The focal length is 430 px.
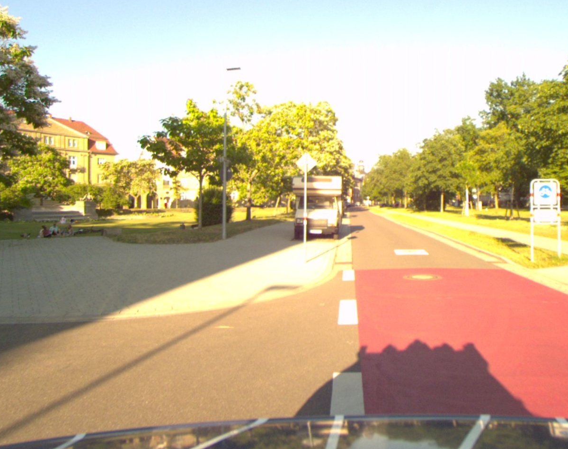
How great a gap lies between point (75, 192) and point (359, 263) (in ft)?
256

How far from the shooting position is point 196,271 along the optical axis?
1108 cm

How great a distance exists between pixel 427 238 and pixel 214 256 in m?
10.4

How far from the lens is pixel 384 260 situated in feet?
41.3

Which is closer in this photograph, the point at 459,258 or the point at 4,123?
the point at 459,258

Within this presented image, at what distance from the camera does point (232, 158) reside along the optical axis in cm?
1894

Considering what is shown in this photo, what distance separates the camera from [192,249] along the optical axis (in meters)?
15.0

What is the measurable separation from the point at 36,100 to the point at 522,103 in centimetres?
6897

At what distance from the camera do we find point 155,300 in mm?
8204

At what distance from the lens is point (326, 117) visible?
59.6 m

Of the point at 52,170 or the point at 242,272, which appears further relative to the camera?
the point at 52,170

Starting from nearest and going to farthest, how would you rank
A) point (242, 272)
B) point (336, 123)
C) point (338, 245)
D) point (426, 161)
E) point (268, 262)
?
1. point (242, 272)
2. point (268, 262)
3. point (338, 245)
4. point (426, 161)
5. point (336, 123)

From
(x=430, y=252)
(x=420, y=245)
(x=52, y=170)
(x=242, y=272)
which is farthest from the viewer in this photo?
(x=52, y=170)

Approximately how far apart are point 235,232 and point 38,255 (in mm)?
9003

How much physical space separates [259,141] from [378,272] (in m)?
21.5

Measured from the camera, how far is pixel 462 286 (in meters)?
8.41

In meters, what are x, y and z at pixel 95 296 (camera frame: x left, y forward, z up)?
(3.35, 8.52, -1.28)

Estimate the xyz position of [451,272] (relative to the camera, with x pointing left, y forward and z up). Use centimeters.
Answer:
(-418, 1019, -118)

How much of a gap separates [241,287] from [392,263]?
4.91 metres

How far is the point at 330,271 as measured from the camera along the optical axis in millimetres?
11374

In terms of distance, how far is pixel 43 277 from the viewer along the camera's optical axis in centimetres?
1030

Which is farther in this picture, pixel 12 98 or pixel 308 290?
pixel 12 98

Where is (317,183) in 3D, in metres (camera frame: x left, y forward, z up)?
(-1.61, 18.69, 1.79)
